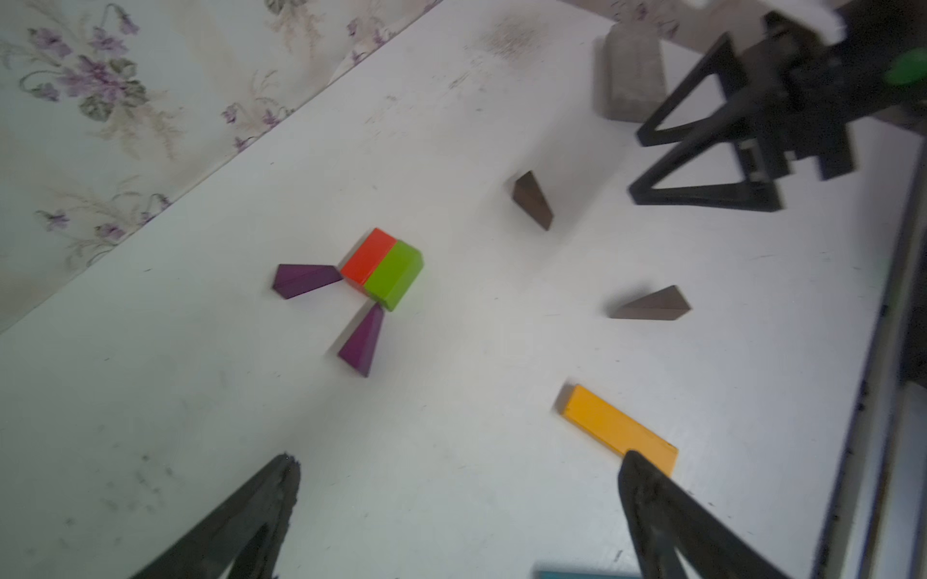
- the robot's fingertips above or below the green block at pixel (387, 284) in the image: below
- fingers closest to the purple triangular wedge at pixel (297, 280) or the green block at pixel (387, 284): the green block
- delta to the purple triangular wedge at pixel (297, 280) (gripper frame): 16.0 cm to the left; 5.5 cm down; 23.0 cm forward
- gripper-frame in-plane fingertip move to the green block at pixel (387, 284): 6.8 cm to the left; 5.5 cm down
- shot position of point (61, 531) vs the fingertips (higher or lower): lower
